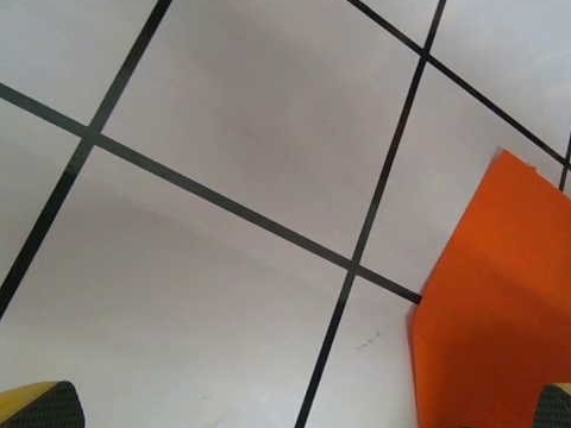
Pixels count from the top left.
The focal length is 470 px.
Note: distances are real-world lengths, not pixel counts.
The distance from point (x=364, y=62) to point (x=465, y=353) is thirteen centimetres.
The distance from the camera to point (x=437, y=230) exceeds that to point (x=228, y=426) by five centimetres.
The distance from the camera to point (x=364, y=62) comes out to nineteen centimetres.
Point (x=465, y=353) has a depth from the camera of nineteen centimetres.
